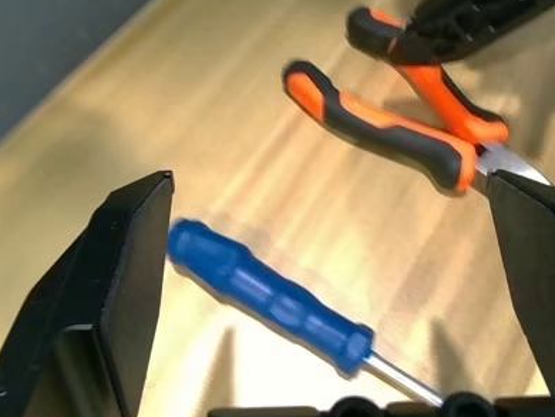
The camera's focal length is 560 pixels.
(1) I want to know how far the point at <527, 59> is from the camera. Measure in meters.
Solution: 0.294 m.
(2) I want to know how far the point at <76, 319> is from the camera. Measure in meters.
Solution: 0.082 m.
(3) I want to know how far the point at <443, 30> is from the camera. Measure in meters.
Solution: 0.245 m.
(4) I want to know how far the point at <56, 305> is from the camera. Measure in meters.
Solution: 0.085 m.
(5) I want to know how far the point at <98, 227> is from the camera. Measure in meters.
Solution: 0.100 m.
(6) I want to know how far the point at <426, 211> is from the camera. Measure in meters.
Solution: 0.248 m.
